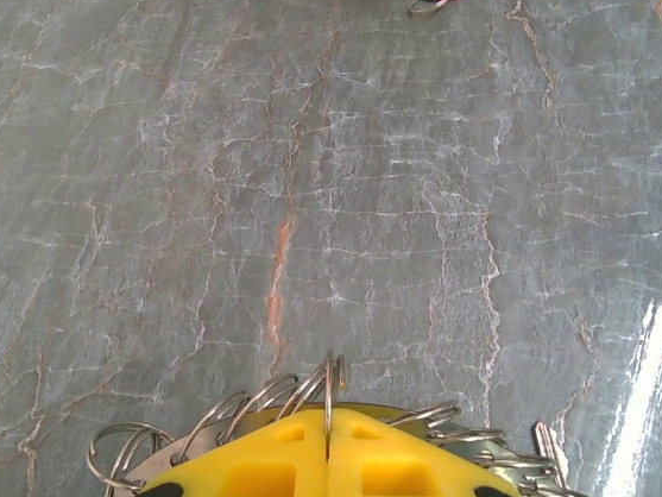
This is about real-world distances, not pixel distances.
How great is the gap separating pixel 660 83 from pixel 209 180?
206 millimetres

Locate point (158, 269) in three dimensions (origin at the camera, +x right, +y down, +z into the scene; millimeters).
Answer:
(-74, 9, 199)

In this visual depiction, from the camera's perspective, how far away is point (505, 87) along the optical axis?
21.9 cm

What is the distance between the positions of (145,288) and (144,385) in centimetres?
4.1

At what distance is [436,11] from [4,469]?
11.11 inches

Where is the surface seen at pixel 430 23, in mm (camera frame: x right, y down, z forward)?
(51, -115, 241)

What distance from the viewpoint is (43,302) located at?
19.9cm

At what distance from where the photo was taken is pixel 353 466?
68 mm

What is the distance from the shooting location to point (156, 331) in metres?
0.19

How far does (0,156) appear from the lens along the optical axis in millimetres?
237

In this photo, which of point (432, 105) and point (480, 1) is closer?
point (432, 105)

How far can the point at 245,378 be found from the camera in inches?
6.90

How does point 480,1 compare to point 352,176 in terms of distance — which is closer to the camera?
point 352,176

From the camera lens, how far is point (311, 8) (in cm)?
25.5

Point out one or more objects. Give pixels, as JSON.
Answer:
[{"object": "keyring", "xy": [329, 379]}]

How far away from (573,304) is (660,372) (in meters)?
0.04

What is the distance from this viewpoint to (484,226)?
191 millimetres

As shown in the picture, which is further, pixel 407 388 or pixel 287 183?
pixel 287 183
